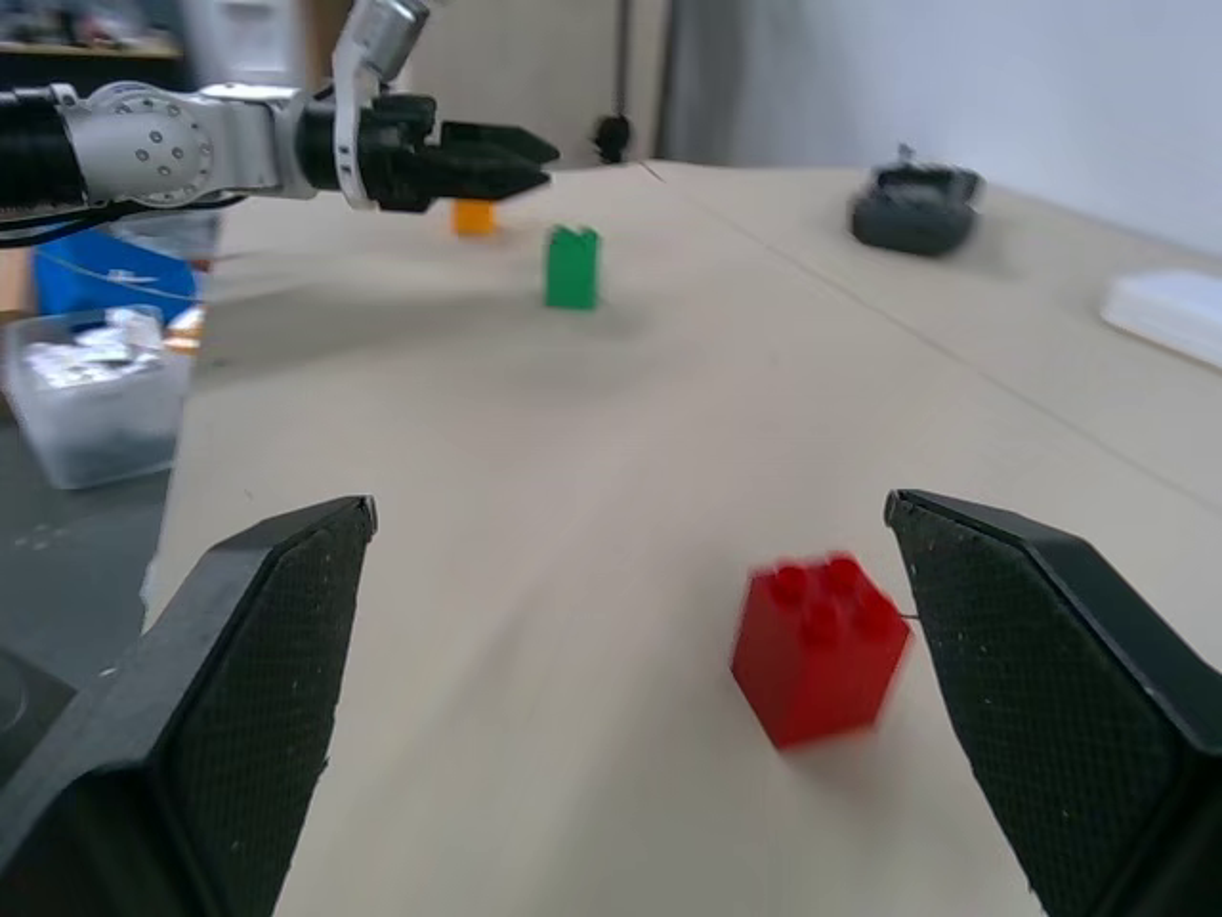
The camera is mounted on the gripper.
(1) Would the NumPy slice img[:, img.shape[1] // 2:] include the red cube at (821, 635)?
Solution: Yes
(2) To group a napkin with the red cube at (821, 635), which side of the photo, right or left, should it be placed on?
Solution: Right
